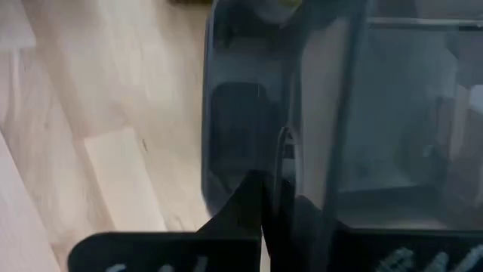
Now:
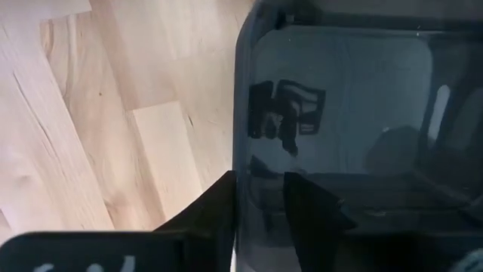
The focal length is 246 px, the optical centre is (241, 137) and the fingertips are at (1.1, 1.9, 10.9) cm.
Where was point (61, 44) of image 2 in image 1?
[2, 77]
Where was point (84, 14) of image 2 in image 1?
[29, 49]
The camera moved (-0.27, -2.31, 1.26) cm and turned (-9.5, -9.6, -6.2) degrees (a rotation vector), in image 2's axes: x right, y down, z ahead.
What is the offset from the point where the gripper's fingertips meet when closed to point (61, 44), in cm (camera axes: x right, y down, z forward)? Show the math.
In image 1: (2, 77)
Lens distortion: small
Without the rotation = (2, 77) rotated by (9.5, 9.6, 6.2) degrees = (69, 21)
Disparity in y = 21 - 44 = -23 px
Pixels from centre = 21 - 137 = -116 px
Depth = (focal length * move down - pixels from centre * move ahead) / disparity = (246 * (-2.31) - (-116) * 1.26) / (-23) = (-568.26 - (-146.16)) / (-23) = -422.1 / (-23) = 18.4 cm
Right of the camera ~ -13.7 cm
Down from the camera ~ -7.0 cm
From the fingertips = (right, down, depth) - fingertips = (-13.7, -7.0, 18.4) - (1.1, 1.9, 10.9) = (-14.8, -8.9, 7.5) cm
Between the fingers? no
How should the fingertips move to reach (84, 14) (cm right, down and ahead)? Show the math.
In image 1: (29, 49)
Lens distortion: small
Without the rotation = (29, 49) rotated by (9.5, 9.6, 6.2) degrees = (91, -6)
Disparity in y = -6 - 14 = -20 px
Pixels from centre = -6 - 137 = -143 px
Depth = (focal length * move down - pixels from centre * move ahead) / disparity = (246 * (-2.31) - (-143) * 1.26) / (-20) = (-568.26 - (-180.18)) / (-20) = -388.08 / (-20) = 19.4 cm
Right of the camera ~ -12.5 cm
Down from the camera ~ -9.8 cm
From the fingertips = (right, down, depth) - fingertips = (-12.5, -9.8, 19.4) - (1.1, 1.9, 10.9) = (-13.6, -11.7, 8.5) cm
Between the fingers? no
